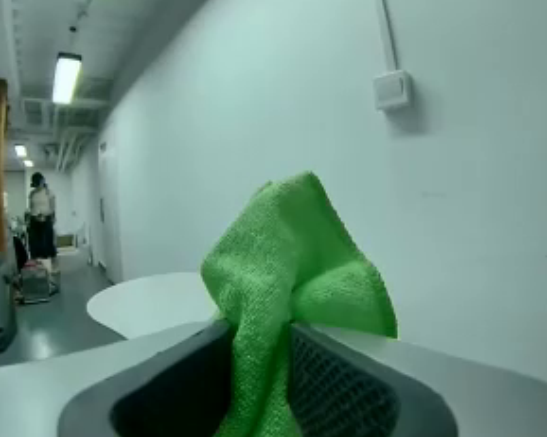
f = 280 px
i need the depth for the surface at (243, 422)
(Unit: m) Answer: 0.098
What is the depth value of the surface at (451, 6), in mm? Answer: 500
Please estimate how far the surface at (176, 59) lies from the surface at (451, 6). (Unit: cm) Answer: 155.3
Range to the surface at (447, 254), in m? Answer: 0.605
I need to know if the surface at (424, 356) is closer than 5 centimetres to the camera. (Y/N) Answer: N
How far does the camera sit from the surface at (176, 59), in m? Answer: 1.555
